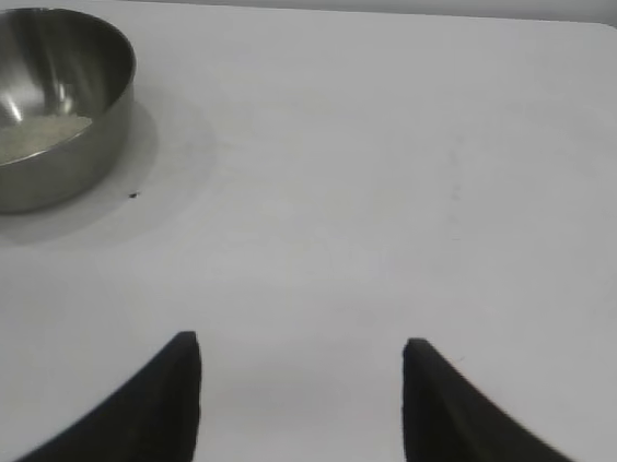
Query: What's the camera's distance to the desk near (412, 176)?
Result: 44.0 cm or so.
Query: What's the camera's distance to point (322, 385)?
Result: 33.6 cm or so.
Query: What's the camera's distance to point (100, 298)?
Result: 37.1 cm or so.
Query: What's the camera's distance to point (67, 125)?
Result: 46.4 cm or so.
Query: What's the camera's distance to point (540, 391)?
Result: 33.2 cm or so.
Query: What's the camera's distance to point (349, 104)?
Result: 49.6 cm or so.
